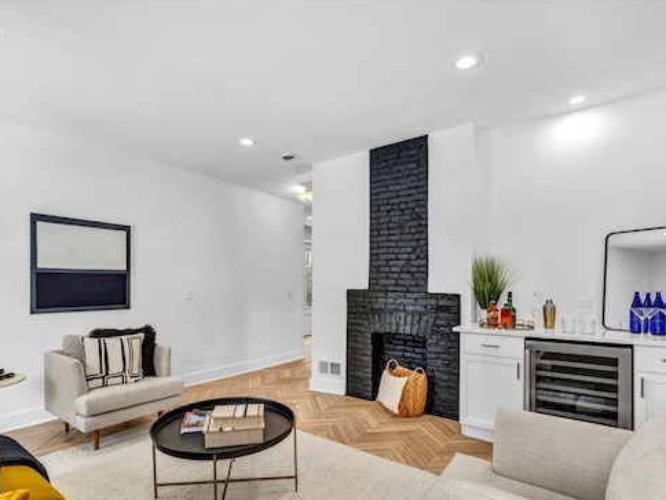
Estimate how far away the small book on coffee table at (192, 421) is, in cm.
212.5
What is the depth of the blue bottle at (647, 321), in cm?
266.0
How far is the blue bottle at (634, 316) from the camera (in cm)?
268.8
